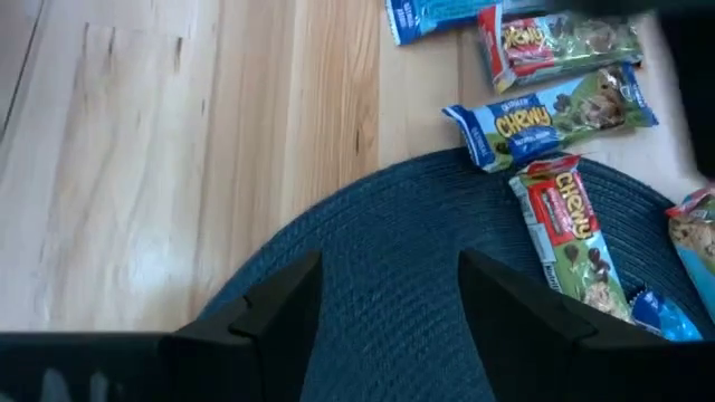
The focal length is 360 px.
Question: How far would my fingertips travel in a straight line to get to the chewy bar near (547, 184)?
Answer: around 106 millimeters

